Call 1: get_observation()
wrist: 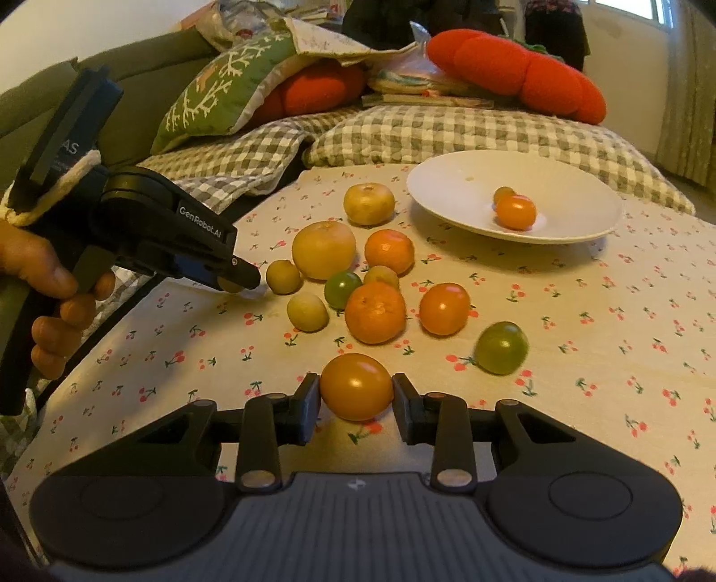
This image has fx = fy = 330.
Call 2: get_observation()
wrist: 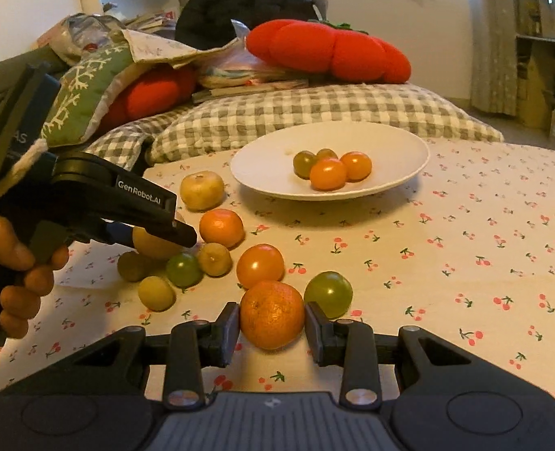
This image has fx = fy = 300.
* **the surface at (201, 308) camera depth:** 209 millimetres
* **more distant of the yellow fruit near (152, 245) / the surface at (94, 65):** the surface at (94, 65)
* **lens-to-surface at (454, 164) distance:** 355 millimetres
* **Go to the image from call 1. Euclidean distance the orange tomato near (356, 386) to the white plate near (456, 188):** 266 millimetres
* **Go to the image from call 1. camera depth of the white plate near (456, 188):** 323 millimetres
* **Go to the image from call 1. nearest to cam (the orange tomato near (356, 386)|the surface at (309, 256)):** the orange tomato near (356, 386)
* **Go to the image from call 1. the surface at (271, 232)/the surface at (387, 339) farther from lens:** the surface at (271, 232)
